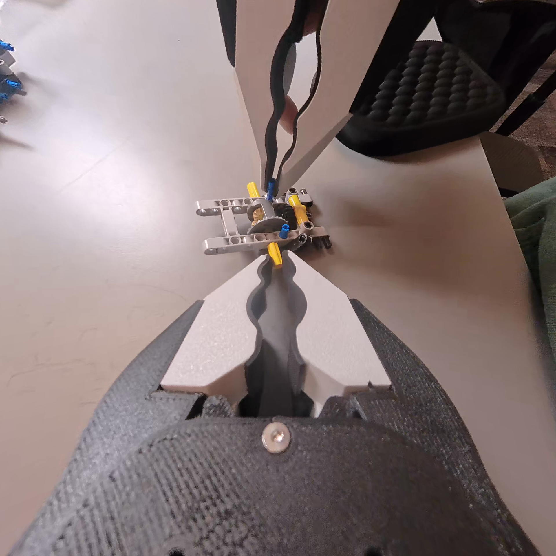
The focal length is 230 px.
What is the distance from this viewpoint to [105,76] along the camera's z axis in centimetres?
22.5

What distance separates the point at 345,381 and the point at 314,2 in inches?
6.79

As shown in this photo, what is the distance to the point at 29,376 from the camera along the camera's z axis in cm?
13.2

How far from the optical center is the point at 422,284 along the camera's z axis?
16.9 centimetres

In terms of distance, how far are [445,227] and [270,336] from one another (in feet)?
0.541

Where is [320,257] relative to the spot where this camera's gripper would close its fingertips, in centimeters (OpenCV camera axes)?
(3.1, -0.1, 1.9)

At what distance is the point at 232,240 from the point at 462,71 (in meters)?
0.293

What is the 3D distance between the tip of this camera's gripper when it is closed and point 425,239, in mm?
121

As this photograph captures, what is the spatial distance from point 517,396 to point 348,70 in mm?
207

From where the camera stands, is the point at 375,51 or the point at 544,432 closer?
the point at 375,51

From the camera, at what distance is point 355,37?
0.094 meters

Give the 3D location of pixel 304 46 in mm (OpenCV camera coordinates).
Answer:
(31, -265, 268)

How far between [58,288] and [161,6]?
1.152 ft

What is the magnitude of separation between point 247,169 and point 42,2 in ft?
1.079

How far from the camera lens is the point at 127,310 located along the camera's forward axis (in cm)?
14.8

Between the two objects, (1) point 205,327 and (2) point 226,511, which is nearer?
(2) point 226,511

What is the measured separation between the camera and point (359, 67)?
0.328 feet

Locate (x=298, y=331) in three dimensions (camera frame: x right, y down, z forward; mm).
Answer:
(7, 19, 81)

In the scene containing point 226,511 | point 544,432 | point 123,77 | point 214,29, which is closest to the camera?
point 226,511

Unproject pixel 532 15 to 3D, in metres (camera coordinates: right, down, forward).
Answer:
(0.483, -0.500, 0.444)

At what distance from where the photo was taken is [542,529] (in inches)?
4.80

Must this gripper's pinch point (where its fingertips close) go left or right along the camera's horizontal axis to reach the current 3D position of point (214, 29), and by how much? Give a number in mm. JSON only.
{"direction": "left", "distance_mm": 72}

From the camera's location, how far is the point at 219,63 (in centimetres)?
24.5

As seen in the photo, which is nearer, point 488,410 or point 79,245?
point 488,410

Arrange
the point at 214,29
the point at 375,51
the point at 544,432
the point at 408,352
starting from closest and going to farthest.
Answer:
the point at 408,352
the point at 375,51
the point at 544,432
the point at 214,29

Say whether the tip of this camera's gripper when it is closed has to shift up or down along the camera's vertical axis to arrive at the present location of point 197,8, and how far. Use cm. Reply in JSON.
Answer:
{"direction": "up", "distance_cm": 30.8}

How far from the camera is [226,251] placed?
147 mm
